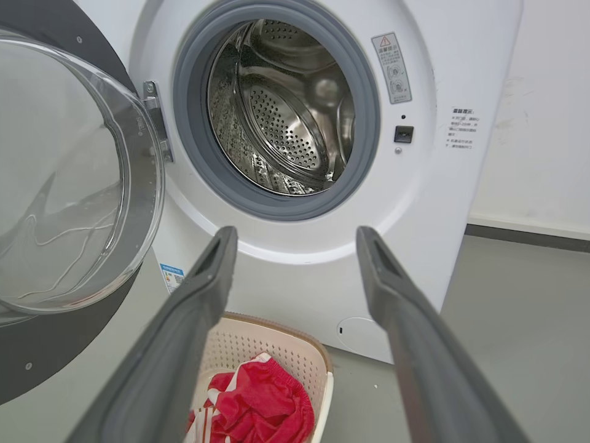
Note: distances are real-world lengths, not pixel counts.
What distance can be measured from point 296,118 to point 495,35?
56.6 centimetres

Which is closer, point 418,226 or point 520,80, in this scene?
point 418,226

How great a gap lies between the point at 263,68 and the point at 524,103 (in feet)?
2.302

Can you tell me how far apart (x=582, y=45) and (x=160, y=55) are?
3.096 ft

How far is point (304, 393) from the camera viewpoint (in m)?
0.553

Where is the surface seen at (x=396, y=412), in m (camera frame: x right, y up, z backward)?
(0.185, -0.350, -0.554)

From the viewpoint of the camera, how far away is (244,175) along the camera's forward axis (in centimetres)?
63.4

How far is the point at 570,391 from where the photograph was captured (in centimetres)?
57.6

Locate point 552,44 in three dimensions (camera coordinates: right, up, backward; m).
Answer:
(0.629, 0.431, -0.718)

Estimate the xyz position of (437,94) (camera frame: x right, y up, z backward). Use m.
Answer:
(0.163, 0.146, -0.348)

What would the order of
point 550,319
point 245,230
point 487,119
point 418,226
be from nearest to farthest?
1. point 487,119
2. point 418,226
3. point 245,230
4. point 550,319

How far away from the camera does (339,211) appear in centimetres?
49.5

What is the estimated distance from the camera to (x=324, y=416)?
1.329ft

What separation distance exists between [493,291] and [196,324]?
3.066 ft

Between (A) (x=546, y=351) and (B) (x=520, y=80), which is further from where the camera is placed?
(B) (x=520, y=80)

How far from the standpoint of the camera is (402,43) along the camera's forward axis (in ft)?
1.147

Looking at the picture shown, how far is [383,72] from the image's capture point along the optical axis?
14.69 inches

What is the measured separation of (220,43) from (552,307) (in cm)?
95.2

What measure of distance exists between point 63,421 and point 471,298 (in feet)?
3.130

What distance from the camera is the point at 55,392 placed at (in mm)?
611

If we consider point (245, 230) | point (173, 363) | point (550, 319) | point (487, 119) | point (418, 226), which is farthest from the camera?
point (550, 319)

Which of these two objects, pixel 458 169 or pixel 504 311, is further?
pixel 504 311

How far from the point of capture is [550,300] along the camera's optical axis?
2.535 ft
